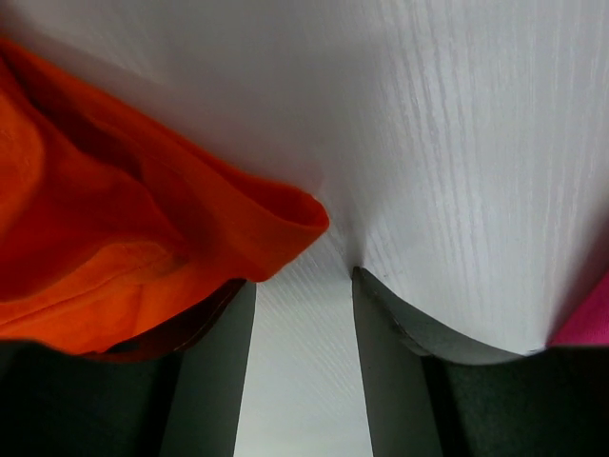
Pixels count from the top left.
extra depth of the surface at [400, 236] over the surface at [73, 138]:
33 mm
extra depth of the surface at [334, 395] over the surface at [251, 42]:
133 mm
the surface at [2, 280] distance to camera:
92 mm
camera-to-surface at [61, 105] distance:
96 mm
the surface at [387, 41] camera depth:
91 mm
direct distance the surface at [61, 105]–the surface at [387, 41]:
86 mm
